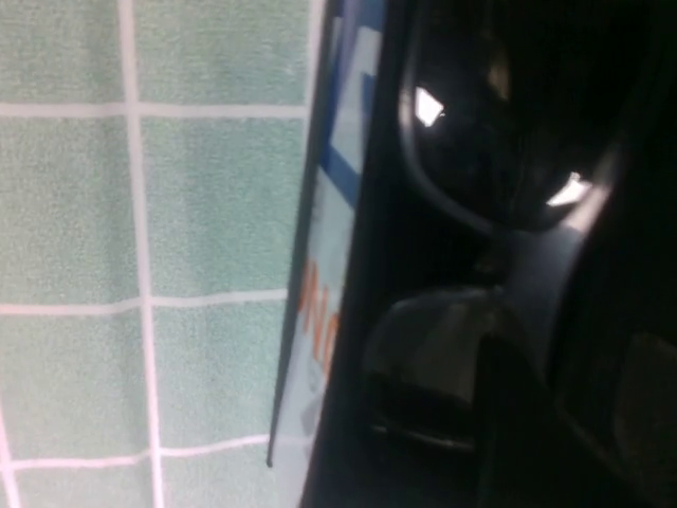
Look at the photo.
Query: How far away from the viewer does the printed strip located at (330,266) sit?
Result: 13.9cm
Query: the depth at the surface at (282,258)?
Result: 16.2cm
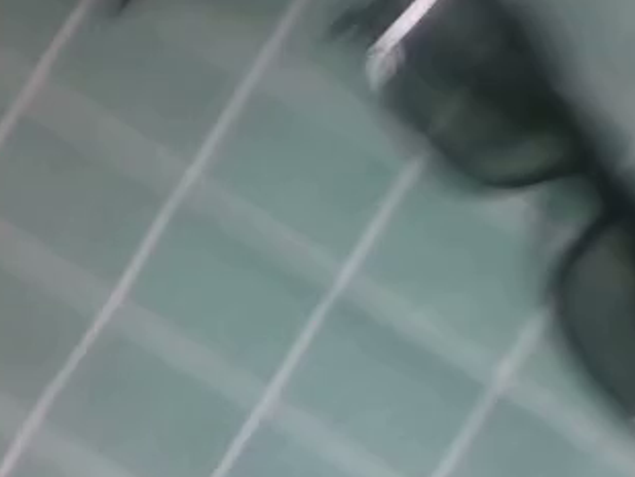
Query: How far away from the viewer does the surface at (457,214) sit?
Result: 31.9cm
Query: the depth at the surface at (574,469)?
Result: 30.8cm
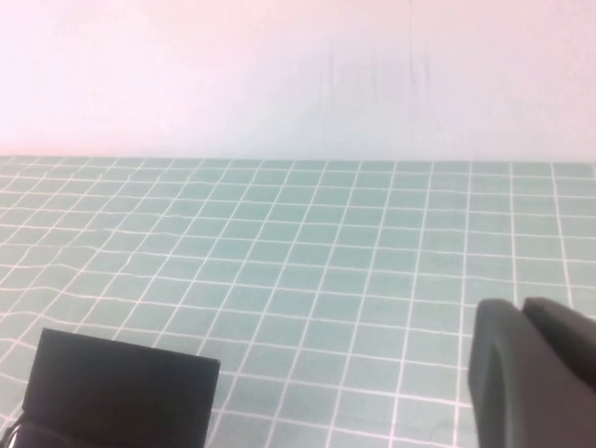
Query: How far away from the viewer does the plain pale wall located at (298,70) sit?
Result: 80.1cm
Query: the depth at the case located at (123,389)?
Result: 44.9cm
